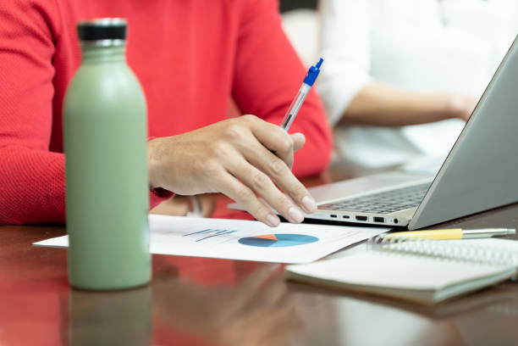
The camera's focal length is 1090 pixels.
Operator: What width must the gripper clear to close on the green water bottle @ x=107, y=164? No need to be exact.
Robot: Just about 0.06 m.
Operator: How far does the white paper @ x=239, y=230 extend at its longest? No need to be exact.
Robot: It's about 0.33 m long.
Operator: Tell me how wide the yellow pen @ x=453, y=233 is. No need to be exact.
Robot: About 0.01 m across.
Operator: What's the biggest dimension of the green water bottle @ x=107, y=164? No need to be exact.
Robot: My estimate is 0.20 m.
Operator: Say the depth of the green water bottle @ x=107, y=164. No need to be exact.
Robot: I'd estimate 0.81 m.
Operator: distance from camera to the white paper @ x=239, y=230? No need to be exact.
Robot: About 1.07 m from the camera.
